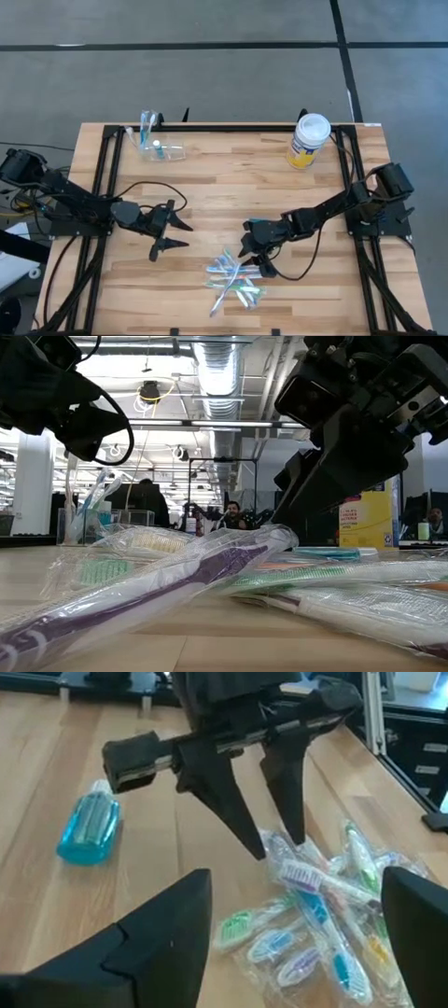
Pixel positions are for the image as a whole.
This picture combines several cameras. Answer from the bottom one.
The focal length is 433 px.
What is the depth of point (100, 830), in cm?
32.2
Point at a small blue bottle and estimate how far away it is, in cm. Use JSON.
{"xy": [89, 826], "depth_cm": 32.3}
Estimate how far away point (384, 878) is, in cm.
10.7
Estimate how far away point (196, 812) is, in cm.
39.6
